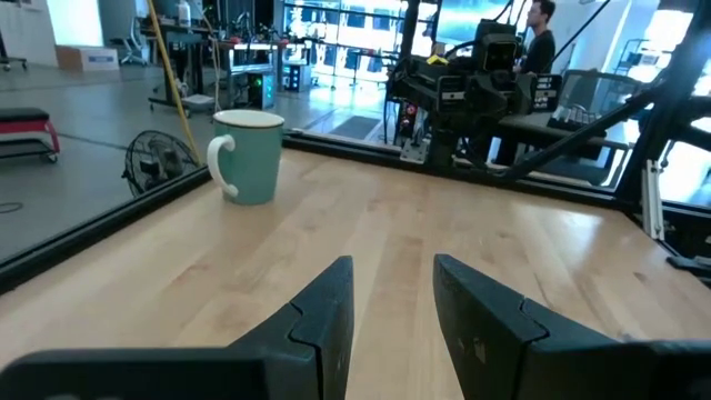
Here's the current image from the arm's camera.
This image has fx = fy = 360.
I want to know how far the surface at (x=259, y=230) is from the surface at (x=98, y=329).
20.0 centimeters

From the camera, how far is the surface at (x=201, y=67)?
448.2 centimeters

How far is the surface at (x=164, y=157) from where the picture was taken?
163.8 centimeters

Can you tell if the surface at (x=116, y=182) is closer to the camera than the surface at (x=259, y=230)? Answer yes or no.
no

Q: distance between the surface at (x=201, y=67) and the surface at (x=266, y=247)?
480.6 centimeters

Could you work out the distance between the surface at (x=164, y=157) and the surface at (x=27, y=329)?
154.0 centimeters

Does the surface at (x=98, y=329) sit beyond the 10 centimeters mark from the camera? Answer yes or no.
yes

